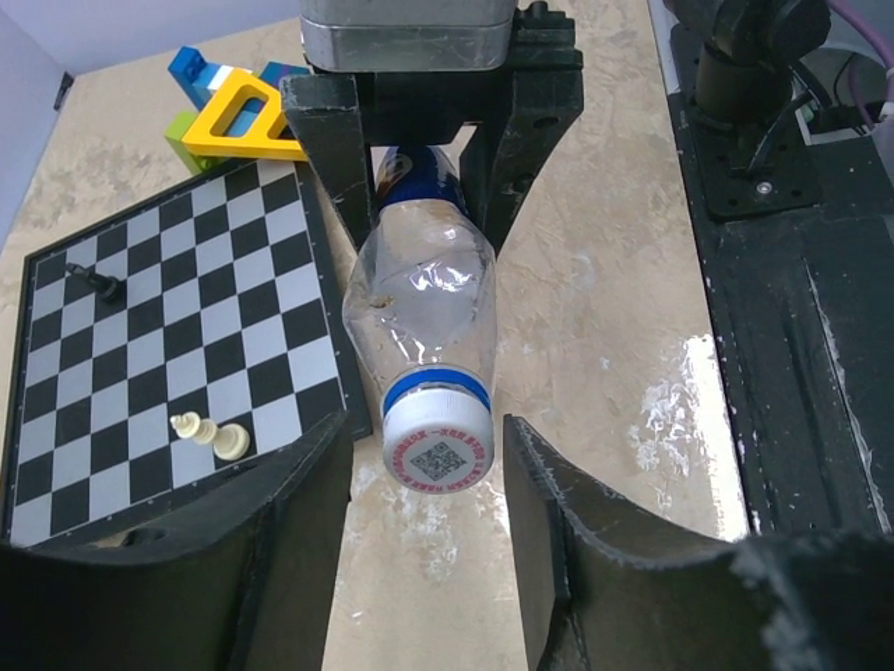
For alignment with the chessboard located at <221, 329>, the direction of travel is left.
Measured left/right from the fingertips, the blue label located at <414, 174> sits 0.8 centimeters left.
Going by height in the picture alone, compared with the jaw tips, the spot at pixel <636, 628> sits lower.
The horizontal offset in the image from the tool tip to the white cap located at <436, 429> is 0.3 centimeters right.
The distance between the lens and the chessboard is 44.1 centimeters.
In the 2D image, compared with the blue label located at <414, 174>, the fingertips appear lower.
